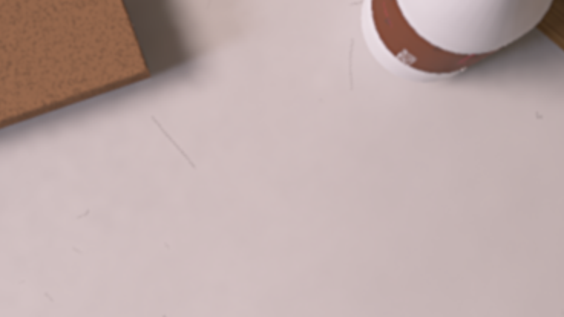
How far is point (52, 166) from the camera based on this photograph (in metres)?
0.65

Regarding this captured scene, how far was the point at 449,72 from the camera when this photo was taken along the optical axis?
2.013ft

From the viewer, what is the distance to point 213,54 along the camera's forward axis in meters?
0.65

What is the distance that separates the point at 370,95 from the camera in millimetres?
654

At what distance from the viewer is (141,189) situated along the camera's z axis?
25.47 inches

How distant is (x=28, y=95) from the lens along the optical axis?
61.6 cm
